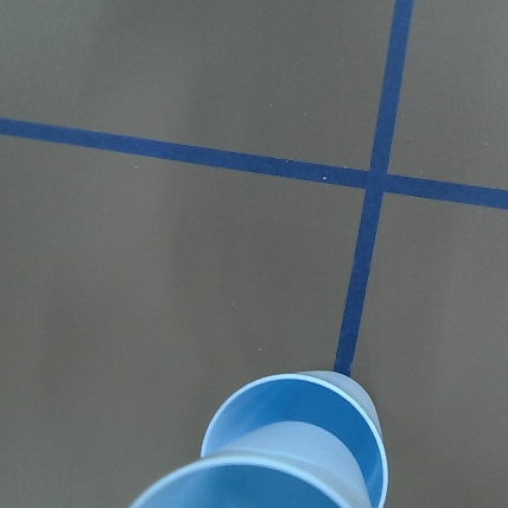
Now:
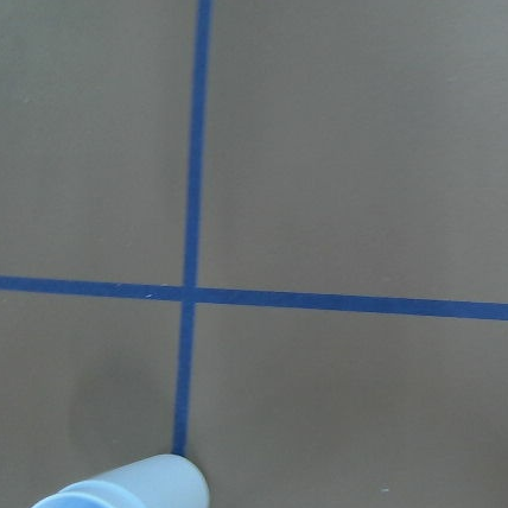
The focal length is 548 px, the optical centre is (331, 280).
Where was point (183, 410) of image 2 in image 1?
[354, 320]
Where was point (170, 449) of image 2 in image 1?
[332, 365]
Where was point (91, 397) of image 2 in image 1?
[237, 295]
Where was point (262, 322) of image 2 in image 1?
[468, 222]
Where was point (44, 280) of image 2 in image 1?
[191, 150]
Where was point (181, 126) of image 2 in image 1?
out of view
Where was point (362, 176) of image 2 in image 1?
out of view
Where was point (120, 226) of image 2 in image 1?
[296, 91]
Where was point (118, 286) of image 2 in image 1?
[285, 164]
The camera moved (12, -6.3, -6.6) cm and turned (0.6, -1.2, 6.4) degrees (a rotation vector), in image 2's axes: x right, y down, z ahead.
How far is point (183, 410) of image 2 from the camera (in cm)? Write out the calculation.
Match in image 1: (354, 320)
Lens distortion: small
With the camera's turn undone = (354, 320) rotated by (-0.6, 1.2, -6.4) degrees = (370, 322)
Disparity in x = 370 - 183 = 187 px
Pixels from centre = 370 - 331 = 39 px
Depth = (focal length * move right - pixels from centre * move ahead) / disparity = (548 * 12 - 39 * (-6.6)) / 187 = (6576 - (-257.4)) / 187 = 6833.4 / 187 = 36.5 cm
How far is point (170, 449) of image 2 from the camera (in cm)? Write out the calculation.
Match in image 1: (332, 365)
Lens distortion: small
With the camera's turn undone = (332, 365) rotated by (-0.6, 1.2, -6.4) degrees = (353, 370)
Disparity in x = 353 - 170 = 183 px
Pixels from centre = 353 - 331 = 22 px
Depth = (focal length * move right - pixels from centre * move ahead) / disparity = (548 * 12 - 22 * (-6.6)) / 183 = (6576 - (-145.2)) / 183 = 6721.2 / 183 = 36.7 cm
